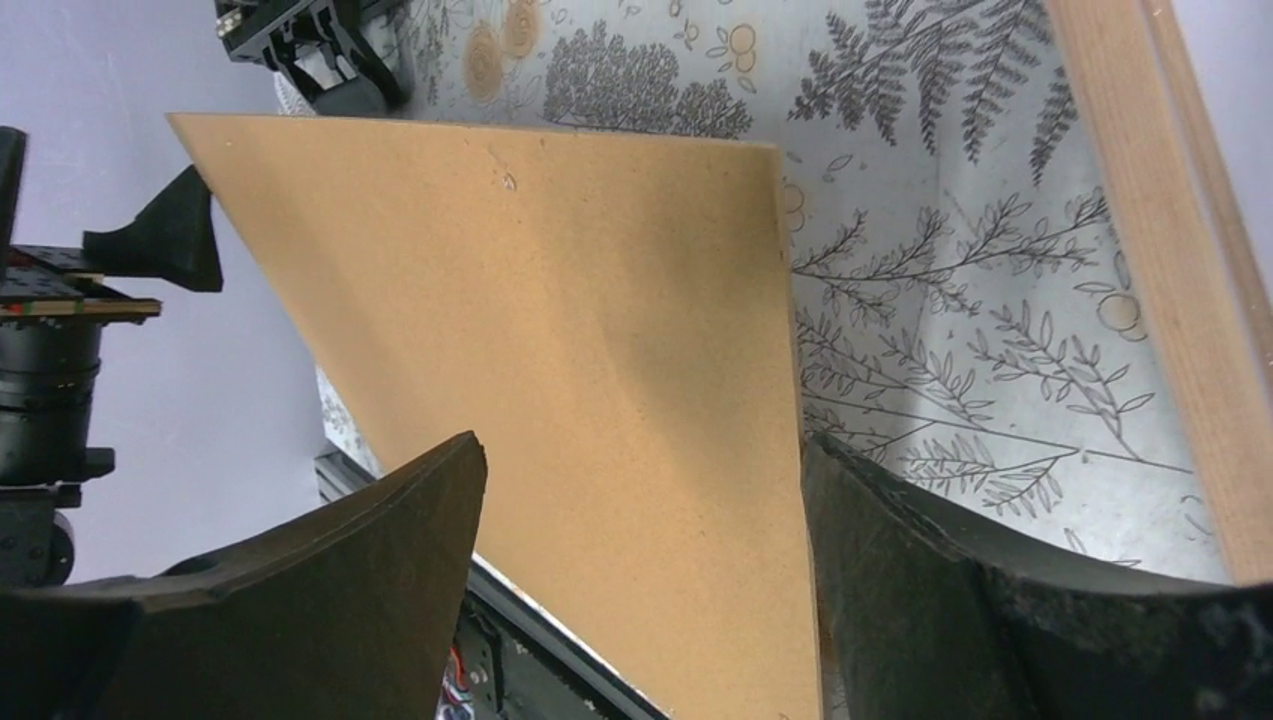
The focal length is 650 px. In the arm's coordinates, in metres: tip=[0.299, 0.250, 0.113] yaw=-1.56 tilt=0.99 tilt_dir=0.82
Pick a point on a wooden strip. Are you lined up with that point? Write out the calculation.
Wooden strip: at (1143, 111)
Going straight down, the gripper lands at: (739, 413)
Offset right in the picture: about 0.063 m
Offset up in the picture: about 0.075 m
Picture right, in the arm's axes = (cos(yaw), sin(yaw)) = (cos(-1.56), sin(-1.56)) = (0.011, -1.000)
Picture up, in the arm's axes = (-sin(yaw), cos(yaw)) = (1.000, 0.011)
Move = offset right * picture right + offset up * picture up = 0.063 * (0.011, -1.000) + 0.075 * (1.000, 0.011) = (0.076, -0.062) m
New position = tip + move = (0.299, 0.250) + (0.076, -0.062) = (0.375, 0.188) m
Distance to move = sqrt(0.076^2 + (-0.062)^2) = 0.098 m
Lined up (within 0.02 m)? 0.098 >= 0.02, so no
